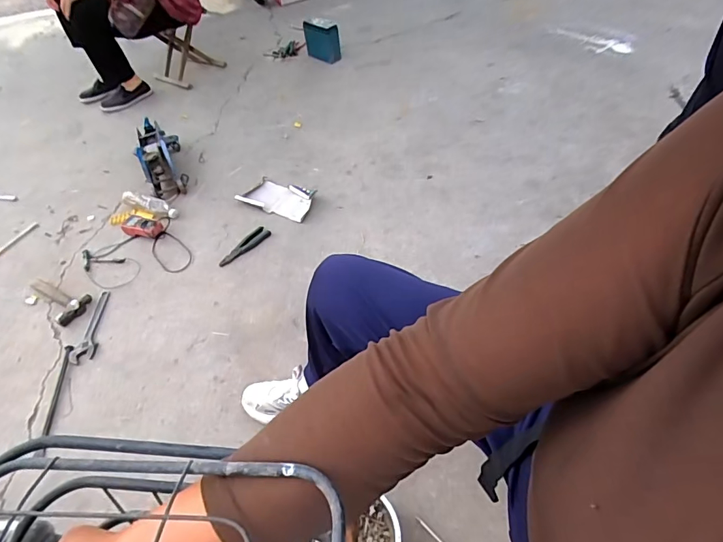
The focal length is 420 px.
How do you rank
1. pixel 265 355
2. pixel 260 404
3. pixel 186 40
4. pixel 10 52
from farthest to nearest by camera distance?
pixel 10 52 > pixel 186 40 > pixel 265 355 > pixel 260 404

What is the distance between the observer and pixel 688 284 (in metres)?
0.172

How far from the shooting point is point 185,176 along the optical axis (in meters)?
1.443

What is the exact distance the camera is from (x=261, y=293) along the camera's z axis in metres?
1.169

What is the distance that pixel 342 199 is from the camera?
1.393 meters

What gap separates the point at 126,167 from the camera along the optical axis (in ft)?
4.930

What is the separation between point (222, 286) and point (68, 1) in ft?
3.671

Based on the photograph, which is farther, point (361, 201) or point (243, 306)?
point (361, 201)

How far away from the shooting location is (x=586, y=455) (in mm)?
217

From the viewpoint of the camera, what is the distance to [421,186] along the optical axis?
1.419 meters

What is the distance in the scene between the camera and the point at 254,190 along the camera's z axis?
1.414 meters

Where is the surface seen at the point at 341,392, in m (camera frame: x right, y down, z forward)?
(-0.013, 0.082, 0.284)

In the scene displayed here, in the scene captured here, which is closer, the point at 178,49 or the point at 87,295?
the point at 87,295

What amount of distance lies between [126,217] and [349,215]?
2.375ft

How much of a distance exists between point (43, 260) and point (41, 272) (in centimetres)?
5.2

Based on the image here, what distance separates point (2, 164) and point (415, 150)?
5.083 ft

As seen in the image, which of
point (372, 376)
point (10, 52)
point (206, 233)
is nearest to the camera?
point (372, 376)

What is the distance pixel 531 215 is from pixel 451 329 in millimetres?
1133

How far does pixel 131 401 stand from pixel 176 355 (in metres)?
0.143

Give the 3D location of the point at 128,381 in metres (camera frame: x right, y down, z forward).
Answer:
(-0.575, 0.272, 1.034)

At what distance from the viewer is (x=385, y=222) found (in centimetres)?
130.9

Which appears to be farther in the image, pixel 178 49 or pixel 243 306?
pixel 178 49

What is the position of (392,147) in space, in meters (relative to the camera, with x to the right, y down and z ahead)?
(0.116, -0.465, 1.596)
